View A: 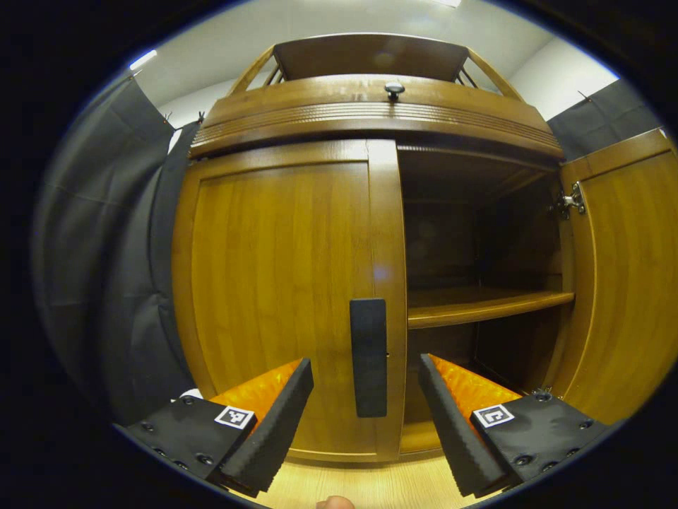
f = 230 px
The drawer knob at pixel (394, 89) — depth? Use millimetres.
199
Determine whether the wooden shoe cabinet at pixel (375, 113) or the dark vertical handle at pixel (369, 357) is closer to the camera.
dark vertical handle
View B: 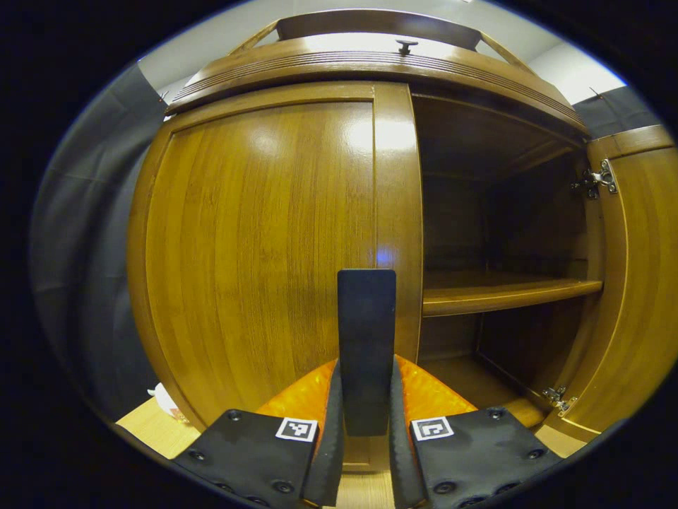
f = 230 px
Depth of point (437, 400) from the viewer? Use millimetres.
77
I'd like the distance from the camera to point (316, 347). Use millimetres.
146
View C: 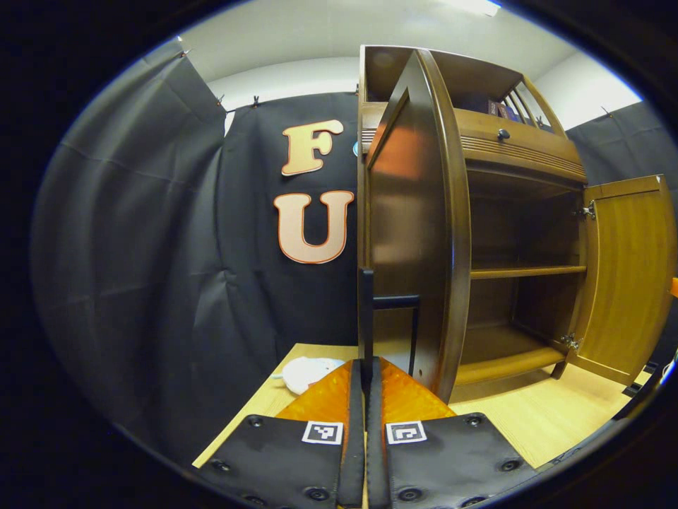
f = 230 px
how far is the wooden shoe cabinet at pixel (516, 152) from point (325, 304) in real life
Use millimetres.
809
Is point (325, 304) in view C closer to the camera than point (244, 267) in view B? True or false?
false
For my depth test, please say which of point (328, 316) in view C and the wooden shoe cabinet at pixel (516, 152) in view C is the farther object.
point (328, 316) in view C
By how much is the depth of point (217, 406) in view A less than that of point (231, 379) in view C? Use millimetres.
650
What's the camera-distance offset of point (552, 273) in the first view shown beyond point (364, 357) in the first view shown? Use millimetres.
54
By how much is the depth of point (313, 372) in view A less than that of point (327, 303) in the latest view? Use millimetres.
645
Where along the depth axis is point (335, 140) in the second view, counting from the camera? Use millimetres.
144
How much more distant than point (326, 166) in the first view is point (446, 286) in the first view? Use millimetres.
295
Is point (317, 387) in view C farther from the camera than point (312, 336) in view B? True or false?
false
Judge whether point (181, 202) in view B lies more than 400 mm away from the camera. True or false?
false
